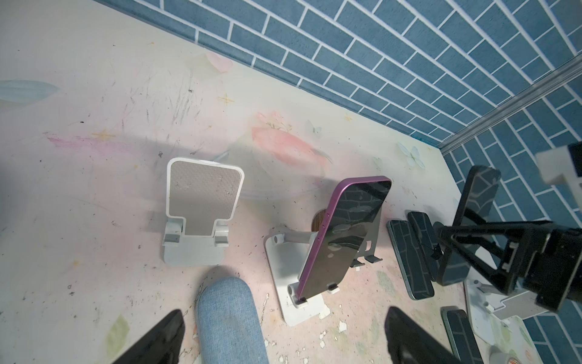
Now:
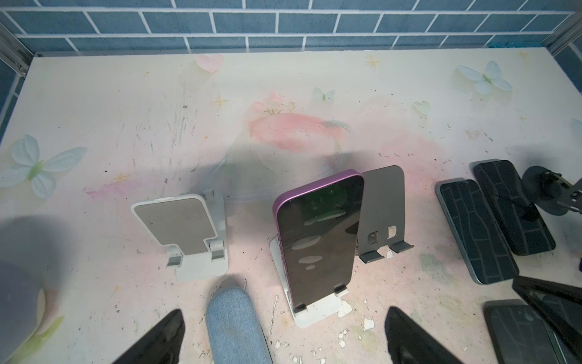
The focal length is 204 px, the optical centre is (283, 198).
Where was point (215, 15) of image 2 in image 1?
[235, 26]
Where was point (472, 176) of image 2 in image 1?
[406, 219]
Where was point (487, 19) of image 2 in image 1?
[414, 118]
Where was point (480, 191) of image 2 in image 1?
[412, 231]
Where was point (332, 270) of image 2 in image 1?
[339, 264]
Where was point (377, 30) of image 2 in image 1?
[352, 97]
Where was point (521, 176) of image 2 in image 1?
[432, 226]
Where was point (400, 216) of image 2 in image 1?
[376, 234]
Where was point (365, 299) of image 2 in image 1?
[340, 303]
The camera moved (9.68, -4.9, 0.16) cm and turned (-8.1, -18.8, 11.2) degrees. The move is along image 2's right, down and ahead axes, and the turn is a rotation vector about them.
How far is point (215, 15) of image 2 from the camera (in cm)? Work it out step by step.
In image 1: (235, 26)
Lens distortion: small, but non-square pixels can throw off triangulation
Estimated depth ≈ 39.0 cm
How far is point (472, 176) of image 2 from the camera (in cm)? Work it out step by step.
In image 1: (406, 219)
Lens distortion: small
Corrected for the turn = (406, 219) rotated by (8.1, 18.8, -11.2) degrees = (525, 152)
Shift in x = 525 − 472 = 53 px
Pixels from centre = 525 − 283 = 242 px
Depth = (focal length × move right − pixels from centre × move ahead) ÷ shift = (204 × 9.68 − 242 × 0.16) ÷ 53 = (1974.72 − 38.72) ÷ 53 = 1936 ÷ 53 = 36.5 cm
